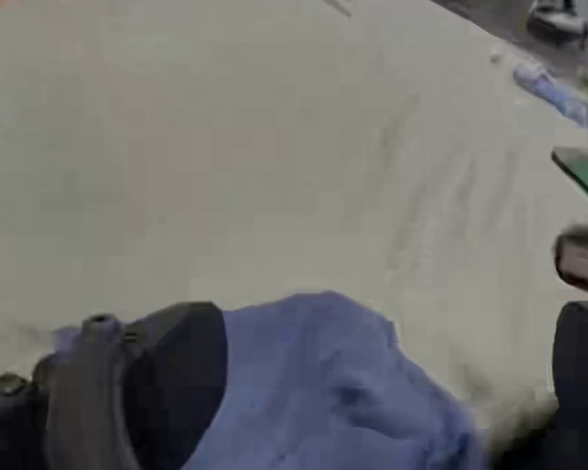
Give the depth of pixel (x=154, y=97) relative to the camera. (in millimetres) 479
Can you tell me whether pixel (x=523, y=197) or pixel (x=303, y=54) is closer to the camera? pixel (x=523, y=197)
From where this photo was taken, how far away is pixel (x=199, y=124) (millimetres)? 453
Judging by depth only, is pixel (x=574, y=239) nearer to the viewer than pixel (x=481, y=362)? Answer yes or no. Yes
